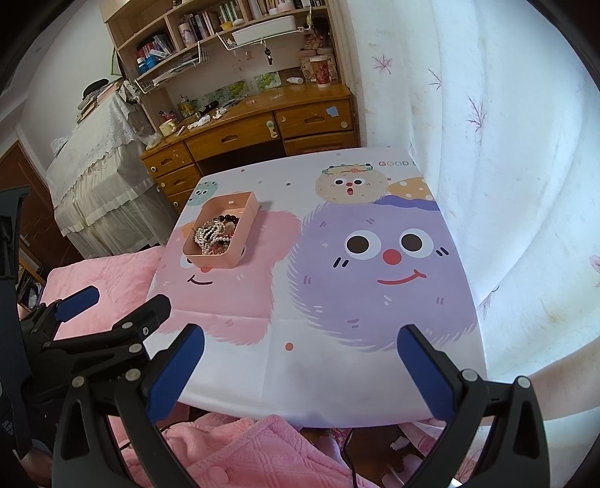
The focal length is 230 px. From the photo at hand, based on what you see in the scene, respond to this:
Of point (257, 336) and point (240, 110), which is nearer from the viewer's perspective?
point (257, 336)

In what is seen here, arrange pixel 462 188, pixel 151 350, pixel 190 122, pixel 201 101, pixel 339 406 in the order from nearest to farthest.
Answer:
pixel 339 406, pixel 462 188, pixel 151 350, pixel 190 122, pixel 201 101

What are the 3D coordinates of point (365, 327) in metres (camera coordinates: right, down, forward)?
(0.094, 0.102, 0.319)

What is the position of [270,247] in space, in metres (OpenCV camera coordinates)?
(-0.059, -0.021, 0.449)

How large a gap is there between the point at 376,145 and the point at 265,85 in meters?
1.023

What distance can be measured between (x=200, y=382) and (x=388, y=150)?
708mm

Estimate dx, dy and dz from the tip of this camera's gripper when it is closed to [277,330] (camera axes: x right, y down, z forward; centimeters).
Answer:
(-3.8, 7.7, 21.7)

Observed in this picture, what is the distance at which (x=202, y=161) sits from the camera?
3.601 ft

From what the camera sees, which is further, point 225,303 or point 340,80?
point 340,80

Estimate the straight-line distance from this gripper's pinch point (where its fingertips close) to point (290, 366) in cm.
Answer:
21.8

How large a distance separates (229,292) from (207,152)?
0.931 meters

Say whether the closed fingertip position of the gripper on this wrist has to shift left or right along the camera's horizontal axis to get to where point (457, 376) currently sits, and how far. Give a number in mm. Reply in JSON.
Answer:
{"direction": "right", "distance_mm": 60}

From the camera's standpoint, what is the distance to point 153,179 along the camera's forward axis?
48.00 inches

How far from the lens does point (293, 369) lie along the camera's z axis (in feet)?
1.005

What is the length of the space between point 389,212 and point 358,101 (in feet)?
1.869

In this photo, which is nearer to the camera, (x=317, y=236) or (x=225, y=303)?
(x=225, y=303)

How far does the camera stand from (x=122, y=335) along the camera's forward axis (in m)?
0.088

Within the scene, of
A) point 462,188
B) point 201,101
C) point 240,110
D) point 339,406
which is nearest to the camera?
point 339,406

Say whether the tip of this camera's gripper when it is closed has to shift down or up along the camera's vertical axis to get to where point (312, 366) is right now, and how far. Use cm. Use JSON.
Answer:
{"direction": "down", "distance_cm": 11.8}

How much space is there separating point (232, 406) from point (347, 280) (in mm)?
276

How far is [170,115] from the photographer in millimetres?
1115

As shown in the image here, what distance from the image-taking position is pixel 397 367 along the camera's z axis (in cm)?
27.3

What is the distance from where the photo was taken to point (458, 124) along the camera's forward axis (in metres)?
0.242

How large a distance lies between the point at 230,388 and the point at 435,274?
0.378 m

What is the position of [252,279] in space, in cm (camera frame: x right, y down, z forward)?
(-9.0, 3.8, 41.4)

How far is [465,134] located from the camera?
233 millimetres

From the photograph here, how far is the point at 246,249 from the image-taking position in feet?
1.511
